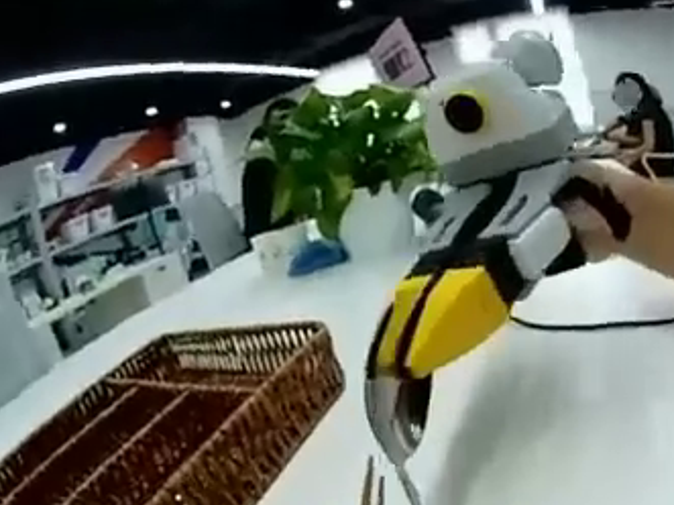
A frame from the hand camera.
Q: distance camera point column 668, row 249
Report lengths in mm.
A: 242 millimetres
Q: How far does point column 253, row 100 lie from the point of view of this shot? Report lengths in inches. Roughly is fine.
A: 222 inches
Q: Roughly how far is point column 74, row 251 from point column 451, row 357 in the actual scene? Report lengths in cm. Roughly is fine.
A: 442 centimetres
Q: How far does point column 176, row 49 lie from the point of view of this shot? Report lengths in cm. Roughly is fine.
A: 363 centimetres
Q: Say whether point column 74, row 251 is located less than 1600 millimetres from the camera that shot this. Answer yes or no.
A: no
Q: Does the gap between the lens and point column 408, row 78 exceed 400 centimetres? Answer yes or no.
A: no
